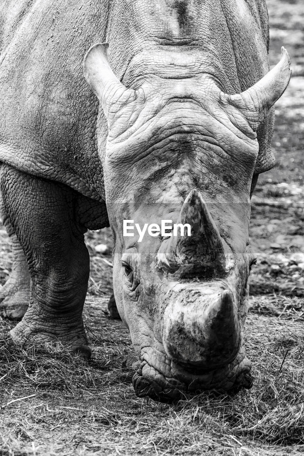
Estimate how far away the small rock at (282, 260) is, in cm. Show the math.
Opposite edges: (275, 259), (290, 259)
Actual span ≈ 15.1 cm
Span in pixels = 290 - 275 = 15 px
Focal length ≈ 710 px
Depth = focal length · actual span / span in pixels = 710 · 15.1 / 15 = 714.7 cm
